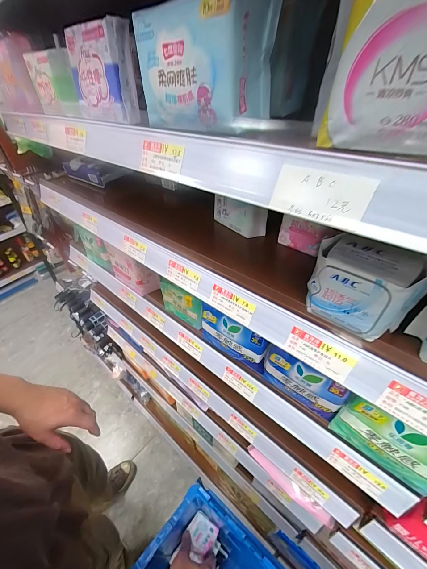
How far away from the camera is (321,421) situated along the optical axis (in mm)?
345

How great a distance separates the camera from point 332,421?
0.334 metres

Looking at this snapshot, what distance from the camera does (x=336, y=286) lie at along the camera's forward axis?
0.775 feet

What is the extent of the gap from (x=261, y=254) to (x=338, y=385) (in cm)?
20.8

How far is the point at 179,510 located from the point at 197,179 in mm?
662

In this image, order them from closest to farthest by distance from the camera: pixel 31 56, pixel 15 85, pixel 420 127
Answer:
pixel 420 127, pixel 31 56, pixel 15 85

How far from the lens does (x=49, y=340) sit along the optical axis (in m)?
2.077

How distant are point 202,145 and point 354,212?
0.142m

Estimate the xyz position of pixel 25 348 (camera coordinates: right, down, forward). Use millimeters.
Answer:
(-1681, 581, 2046)

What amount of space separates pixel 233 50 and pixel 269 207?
11.1 cm

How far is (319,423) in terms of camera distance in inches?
13.67

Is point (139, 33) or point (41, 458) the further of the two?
point (41, 458)

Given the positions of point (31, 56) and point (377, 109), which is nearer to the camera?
point (377, 109)

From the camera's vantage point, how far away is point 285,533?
29.29 inches

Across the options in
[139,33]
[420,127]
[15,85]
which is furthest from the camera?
[15,85]

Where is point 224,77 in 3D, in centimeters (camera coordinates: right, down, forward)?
(0.7, -15.4, 20.6)

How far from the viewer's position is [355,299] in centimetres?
23.0

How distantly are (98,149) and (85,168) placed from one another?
0.327 m

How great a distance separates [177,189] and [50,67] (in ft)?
0.835

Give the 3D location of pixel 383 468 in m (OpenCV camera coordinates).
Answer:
(0.205, 0.227, 0.304)

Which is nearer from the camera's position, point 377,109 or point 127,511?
point 377,109

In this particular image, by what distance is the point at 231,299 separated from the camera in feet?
1.023

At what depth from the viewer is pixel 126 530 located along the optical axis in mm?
1062
